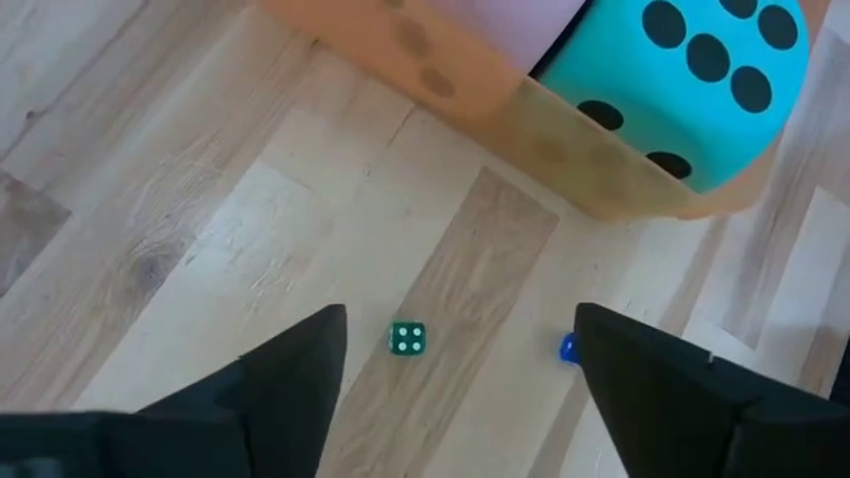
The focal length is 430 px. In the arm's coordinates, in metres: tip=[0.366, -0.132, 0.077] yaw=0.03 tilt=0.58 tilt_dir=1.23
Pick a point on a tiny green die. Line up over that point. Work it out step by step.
Tiny green die: at (408, 337)
Spot straight below the gripper: (412, 321)
Gap right in the picture ≈ -0.002 m
Gap up in the picture ≈ -0.007 m
Picture right, in the arm's axes = (cos(yaw), sin(yaw)) = (cos(0.03), sin(0.03)) = (1.000, 0.030)
Picture up, in the arm's axes = (-sin(yaw), cos(yaw)) = (-0.030, 1.000)
Move = gap right * picture right + gap up * picture up = -0.002 * (1.000, 0.030) + (-0.007) * (-0.030, 1.000) = (-0.002, -0.007) m
Target = tip + move = (0.366, -0.132) + (-0.002, -0.007) = (0.364, -0.139) m
Length of the move = sqrt((-0.002)^2 + (-0.007)^2) = 0.007 m
Lined up already (within 0.02 m)? 0.007 < 0.02, so yes
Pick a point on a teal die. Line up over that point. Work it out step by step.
Teal die: at (680, 71)
Spot straight below the gripper: (412, 321)
Gap right in the picture ≈ 0.074 m
Gap up in the picture ≈ 0.080 m
Picture right, in the arm's axes = (cos(yaw), sin(yaw)) = (cos(0.03), sin(0.03)) = (1.000, 0.030)
Picture up, in the arm's axes = (-sin(yaw), cos(yaw)) = (-0.030, 1.000)
Move = gap right * picture right + gap up * picture up = 0.074 * (1.000, 0.030) + 0.080 * (-0.030, 1.000) = (0.072, 0.082) m
Target = tip + move = (0.366, -0.132) + (0.072, 0.082) = (0.438, -0.050) m
Length of the move = sqrt(0.072^2 + 0.082^2) = 0.109 m
Lined up already (within 0.02 m)? 0.109 >= 0.02, so no
